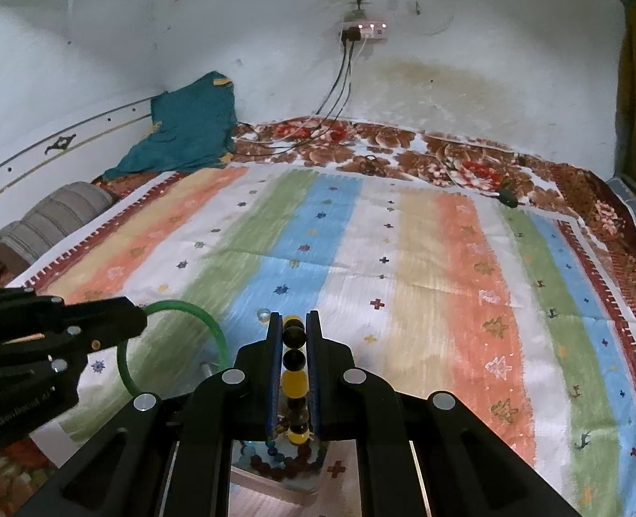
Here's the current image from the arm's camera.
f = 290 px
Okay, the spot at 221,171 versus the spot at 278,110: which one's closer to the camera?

the spot at 221,171

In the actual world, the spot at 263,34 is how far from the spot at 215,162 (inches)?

22.5 inches

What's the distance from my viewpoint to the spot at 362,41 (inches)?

30.5 inches

